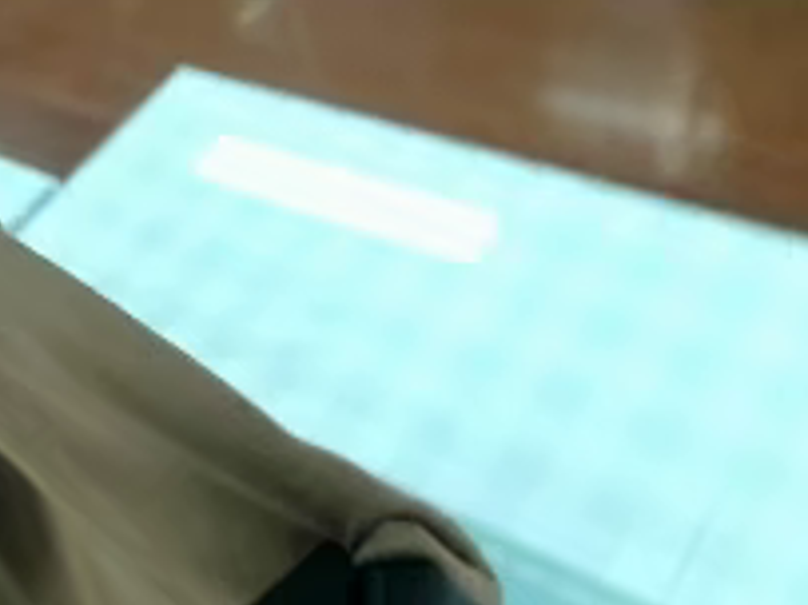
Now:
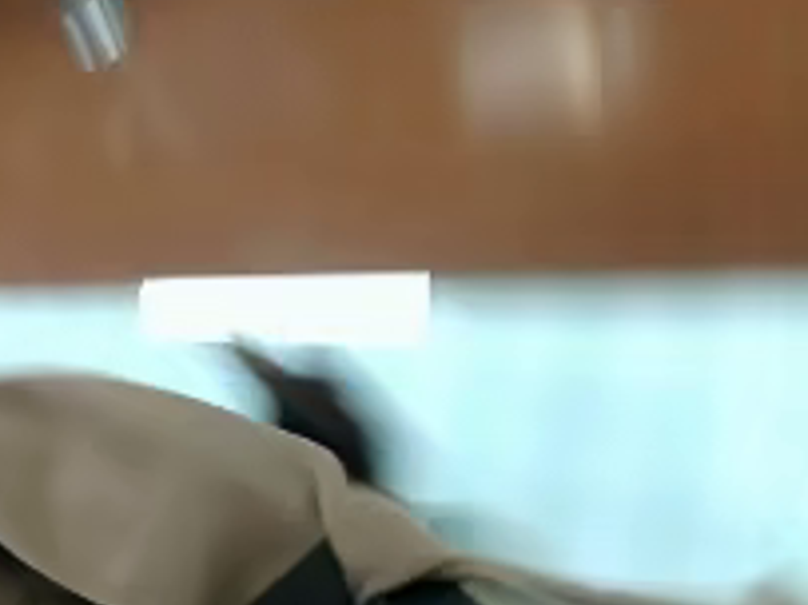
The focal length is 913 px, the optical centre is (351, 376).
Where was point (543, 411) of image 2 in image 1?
[694, 266]
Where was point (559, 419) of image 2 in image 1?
[707, 276]
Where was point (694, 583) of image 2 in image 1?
[793, 430]
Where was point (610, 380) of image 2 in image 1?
[762, 255]
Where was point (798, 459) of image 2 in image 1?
out of view
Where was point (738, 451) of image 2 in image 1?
out of view
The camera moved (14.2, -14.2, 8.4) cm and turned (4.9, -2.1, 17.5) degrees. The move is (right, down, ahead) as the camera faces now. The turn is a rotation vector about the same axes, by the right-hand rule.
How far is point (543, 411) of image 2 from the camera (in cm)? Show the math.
In image 1: (694, 266)
Lens distortion: small
Corrected for the turn = (694, 266) rotated by (-4.9, 2.1, -17.5) degrees = (691, 239)
Shift in y = 239 − 411 = -172 px
Pixels from centre = 239 − 376 = -137 px
Depth = (focal length × move down − pixels from centre × move ahead) / shift = (913 × (-14.2) − (-137) × 8.4) / (-172) = (-12964.6 − (-1150.8)) / (-172) = -11813.8 / (-172) = 68.7 cm
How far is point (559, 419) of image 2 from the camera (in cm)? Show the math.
In image 1: (707, 276)
Lens distortion: small
Corrected for the turn = (707, 276) rotated by (-4.9, 2.1, -17.5) degrees = (706, 245)
Shift in y = 245 − 419 = -174 px
Pixels from centre = 245 − 376 = -131 px
Depth = (focal length × move down − pixels from centre × move ahead) / shift = (913 × (-14.2) − (-131) × 8.4) / (-174) = (-12964.6 − (-1100.4)) / (-174) = -11864.2 / (-174) = 68.2 cm
